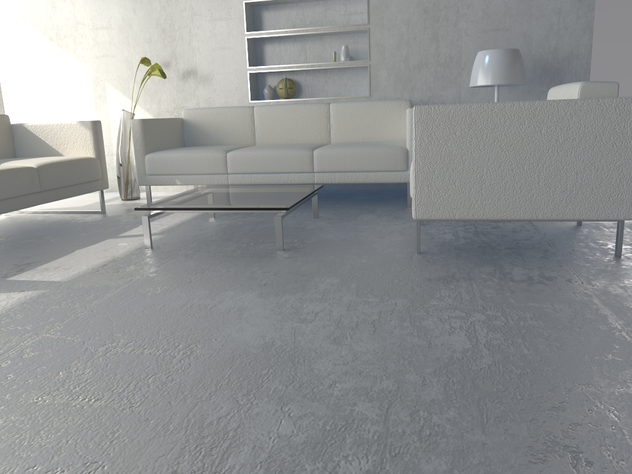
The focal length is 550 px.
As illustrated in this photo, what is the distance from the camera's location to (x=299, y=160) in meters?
3.40

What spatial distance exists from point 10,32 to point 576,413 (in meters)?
5.03

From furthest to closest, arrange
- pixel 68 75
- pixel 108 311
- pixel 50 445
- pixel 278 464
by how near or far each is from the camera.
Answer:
pixel 68 75 > pixel 108 311 > pixel 50 445 > pixel 278 464

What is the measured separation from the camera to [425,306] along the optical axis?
1.64m

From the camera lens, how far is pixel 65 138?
349 cm

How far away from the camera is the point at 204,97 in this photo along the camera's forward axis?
14.1ft

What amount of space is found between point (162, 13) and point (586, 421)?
417 centimetres

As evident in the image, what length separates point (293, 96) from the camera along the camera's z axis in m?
4.29

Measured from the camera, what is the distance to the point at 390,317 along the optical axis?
1.57 metres

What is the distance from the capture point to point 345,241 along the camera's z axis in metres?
2.52

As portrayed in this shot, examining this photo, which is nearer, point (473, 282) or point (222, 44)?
point (473, 282)

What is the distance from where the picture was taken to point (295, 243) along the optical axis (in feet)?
8.26

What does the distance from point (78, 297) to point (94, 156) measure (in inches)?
73.8

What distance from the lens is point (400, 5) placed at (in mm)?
3860

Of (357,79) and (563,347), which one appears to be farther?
(357,79)

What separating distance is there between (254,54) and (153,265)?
2.61 metres

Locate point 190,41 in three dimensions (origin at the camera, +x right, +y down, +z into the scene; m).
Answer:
(-0.97, -1.51, 4.23)

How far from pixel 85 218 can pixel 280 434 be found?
2777 millimetres

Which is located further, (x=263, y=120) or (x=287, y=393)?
(x=263, y=120)

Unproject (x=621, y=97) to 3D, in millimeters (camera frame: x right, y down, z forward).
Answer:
(1066, -486, 1912)

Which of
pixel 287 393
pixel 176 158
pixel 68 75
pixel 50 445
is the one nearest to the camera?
pixel 50 445

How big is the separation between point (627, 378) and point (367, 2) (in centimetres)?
338

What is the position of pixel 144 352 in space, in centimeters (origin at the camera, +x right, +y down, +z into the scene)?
(-44, 29, 139)
